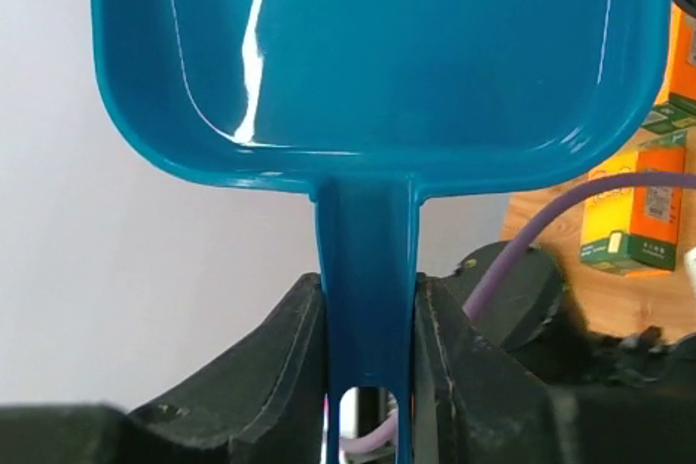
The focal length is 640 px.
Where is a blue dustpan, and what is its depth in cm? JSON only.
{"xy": [382, 14], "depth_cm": 14.0}
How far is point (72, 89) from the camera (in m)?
0.824
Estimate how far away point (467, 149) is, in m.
0.140
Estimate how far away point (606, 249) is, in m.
0.662
